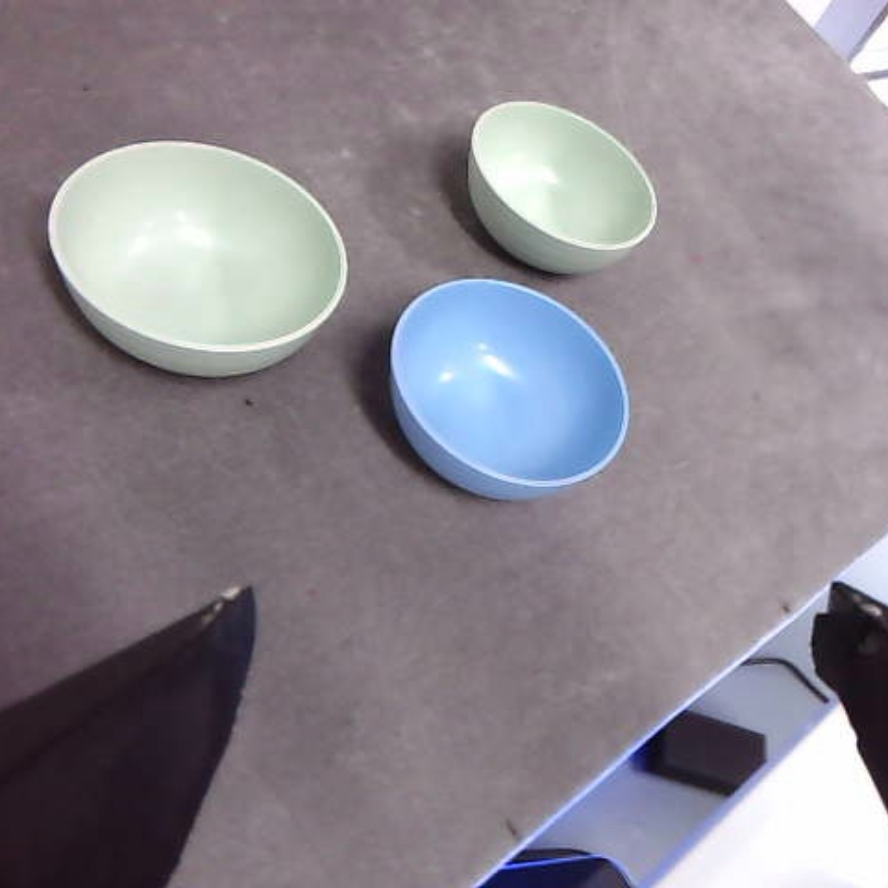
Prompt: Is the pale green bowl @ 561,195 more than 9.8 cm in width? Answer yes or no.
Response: Yes

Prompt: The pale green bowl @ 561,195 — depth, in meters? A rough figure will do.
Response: 0.64 m

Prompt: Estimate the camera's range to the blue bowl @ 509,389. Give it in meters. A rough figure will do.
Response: 0.51 m

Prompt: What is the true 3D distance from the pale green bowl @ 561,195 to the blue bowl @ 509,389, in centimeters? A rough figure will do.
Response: 20 cm

